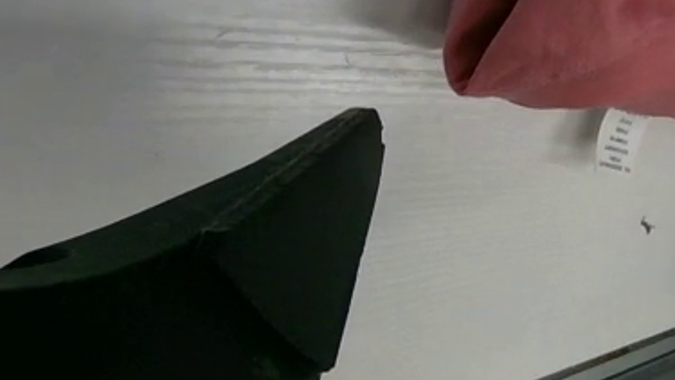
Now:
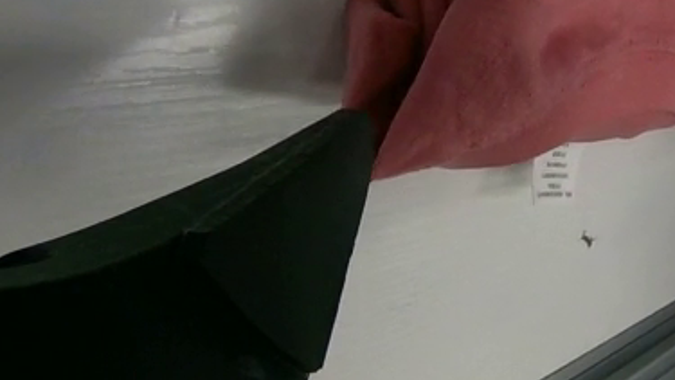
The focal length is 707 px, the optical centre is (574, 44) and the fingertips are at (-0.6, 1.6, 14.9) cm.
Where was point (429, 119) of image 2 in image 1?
[520, 45]
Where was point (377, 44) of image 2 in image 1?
out of view
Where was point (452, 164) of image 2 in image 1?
[534, 97]
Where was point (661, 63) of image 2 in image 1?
out of view
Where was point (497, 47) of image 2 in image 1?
out of view
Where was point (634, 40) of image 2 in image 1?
out of view
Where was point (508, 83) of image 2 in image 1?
[588, 24]
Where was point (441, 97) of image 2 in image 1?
[531, 27]
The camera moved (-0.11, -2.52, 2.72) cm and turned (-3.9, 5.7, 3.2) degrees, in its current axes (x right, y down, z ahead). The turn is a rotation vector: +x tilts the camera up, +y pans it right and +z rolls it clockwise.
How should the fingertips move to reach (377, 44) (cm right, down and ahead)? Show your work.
In image 1: out of view, so can't triangulate
Depth ≈ 17.4 cm
Right of the camera = (x - centre x) × depth / focal length = (377 - 574) × 17.4 / 707 = -4.8 cm
Down from the camera = (y - centre y) × depth / focal length = (44 - 44) × 17.4 / 707 = 0.0 cm
From the fingertips = (right, down, depth) - fingertips = (-4.8, 0.0, 17.4) - (-0.6, 1.6, 14.9) = (-4.2, -1.6, 2.5) cm
Would closing now pinch that exact spot? no
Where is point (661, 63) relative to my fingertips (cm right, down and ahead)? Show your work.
In image 1: out of view, so can't triangulate
Depth ≈ 23.5 cm
Right of the camera = (x - centre x) × depth / focal length = (661 - 574) × 23.5 / 707 = 2.9 cm
Down from the camera = (y - centre y) × depth / focal length = (63 - 44) × 23.5 / 707 = 0.6 cm
From the fingertips = (right, down, depth) - fingertips = (2.9, 0.6, 23.5) - (-0.6, 1.6, 14.9) = (3.5, -1.0, 8.6) cm
Would closing now pinch that exact spot? no
